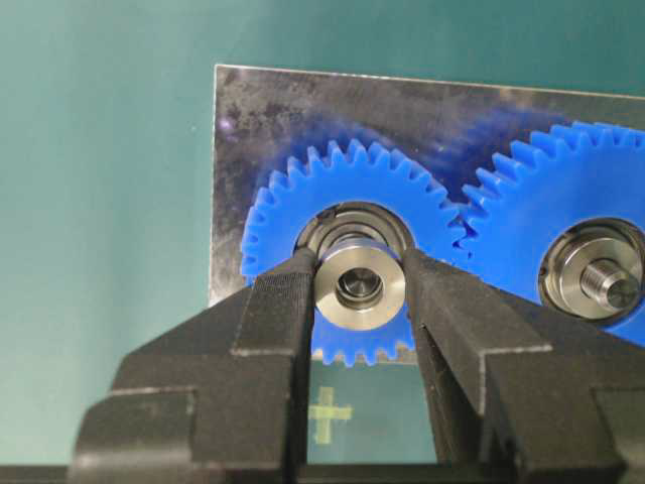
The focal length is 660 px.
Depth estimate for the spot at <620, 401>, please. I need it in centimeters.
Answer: It's roughly 8 centimeters from the lens.
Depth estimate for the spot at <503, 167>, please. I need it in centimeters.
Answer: It's roughly 19 centimeters from the lens.
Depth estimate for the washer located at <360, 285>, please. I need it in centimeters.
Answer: It's roughly 17 centimeters from the lens.
